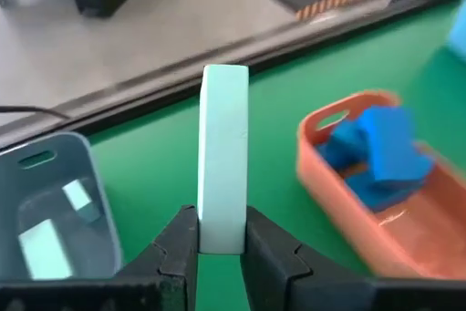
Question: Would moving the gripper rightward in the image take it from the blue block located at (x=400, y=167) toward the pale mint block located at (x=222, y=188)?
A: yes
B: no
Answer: B: no

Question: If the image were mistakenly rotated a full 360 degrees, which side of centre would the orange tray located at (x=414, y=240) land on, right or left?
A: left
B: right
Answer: B: right

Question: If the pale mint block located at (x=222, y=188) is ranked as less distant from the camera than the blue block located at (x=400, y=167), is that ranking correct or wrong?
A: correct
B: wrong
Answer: A: correct

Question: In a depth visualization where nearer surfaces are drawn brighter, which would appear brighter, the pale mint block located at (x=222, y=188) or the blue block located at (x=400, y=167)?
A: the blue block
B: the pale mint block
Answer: B: the pale mint block

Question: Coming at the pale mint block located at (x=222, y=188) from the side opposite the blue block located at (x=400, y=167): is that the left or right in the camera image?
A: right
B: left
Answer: B: left

